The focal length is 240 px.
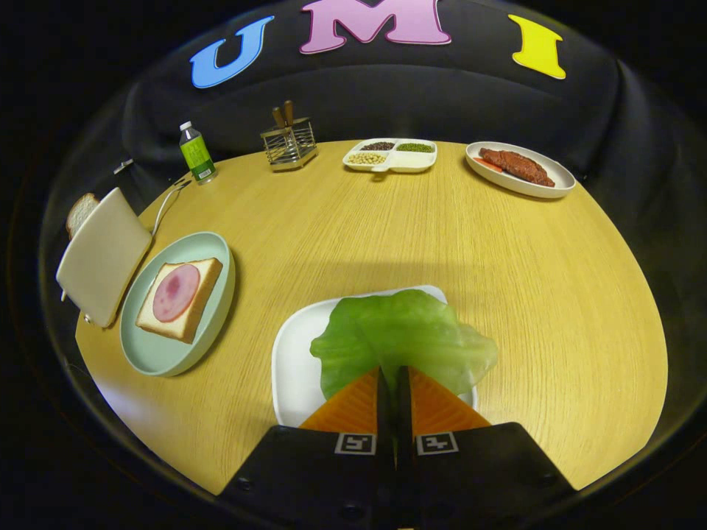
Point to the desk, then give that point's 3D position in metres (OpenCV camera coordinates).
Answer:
(509,250), at (0.160, -0.019, 0.213)

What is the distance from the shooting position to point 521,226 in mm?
236

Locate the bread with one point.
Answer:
(178, 299)

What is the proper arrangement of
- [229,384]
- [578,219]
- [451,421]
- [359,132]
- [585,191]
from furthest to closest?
[359,132] → [585,191] → [578,219] → [229,384] → [451,421]

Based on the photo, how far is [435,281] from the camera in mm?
203

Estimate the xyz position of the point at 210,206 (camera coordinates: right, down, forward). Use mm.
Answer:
(-285, -131, 402)

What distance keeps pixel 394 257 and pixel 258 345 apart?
158 mm

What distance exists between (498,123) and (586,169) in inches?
13.39

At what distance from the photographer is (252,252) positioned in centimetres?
27.3

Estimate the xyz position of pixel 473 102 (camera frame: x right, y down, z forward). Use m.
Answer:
(0.253, -0.450, 0.390)

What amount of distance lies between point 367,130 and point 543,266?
1.799 ft

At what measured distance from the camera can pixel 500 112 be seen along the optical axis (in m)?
0.387

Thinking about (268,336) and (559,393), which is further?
(268,336)

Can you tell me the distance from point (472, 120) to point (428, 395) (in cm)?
63.2

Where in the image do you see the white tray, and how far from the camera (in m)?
[292,369], 0.159 m

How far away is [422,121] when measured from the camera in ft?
1.555

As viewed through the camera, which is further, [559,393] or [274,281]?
[274,281]

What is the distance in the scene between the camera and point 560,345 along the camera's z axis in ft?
0.439

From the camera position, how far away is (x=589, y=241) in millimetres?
200

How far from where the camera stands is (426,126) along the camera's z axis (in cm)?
48.2
